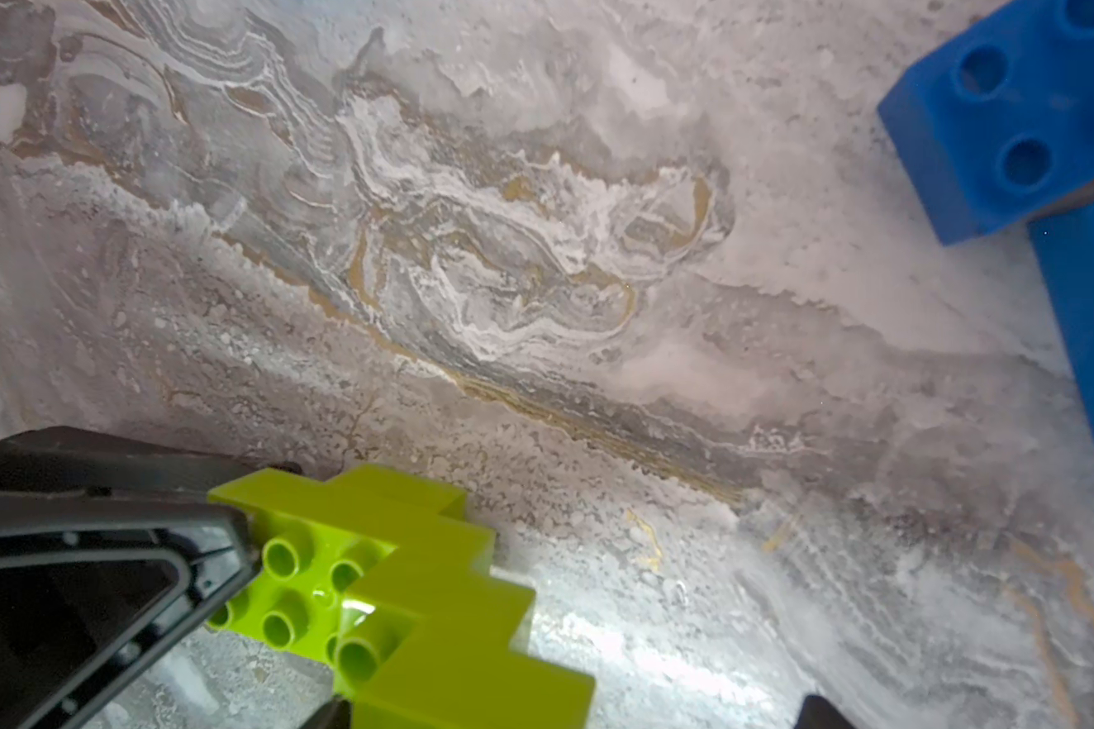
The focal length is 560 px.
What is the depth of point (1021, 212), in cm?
9.8
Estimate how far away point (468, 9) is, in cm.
13.5
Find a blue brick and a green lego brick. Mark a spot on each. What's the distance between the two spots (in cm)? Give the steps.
Blue brick: pixel (1040, 98), depth ~ 9.3 cm
Green lego brick: pixel (468, 721), depth ~ 7.7 cm
Offset across the image ~ 12.9 cm
Depth offset = 9.3 - 7.7 = 1.6 cm
Total distance = sqrt(offset across the image**2 + depth offset**2) = sqrt(12.9**2 + 1.6**2) = 13.0 cm
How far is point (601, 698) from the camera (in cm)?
15.5
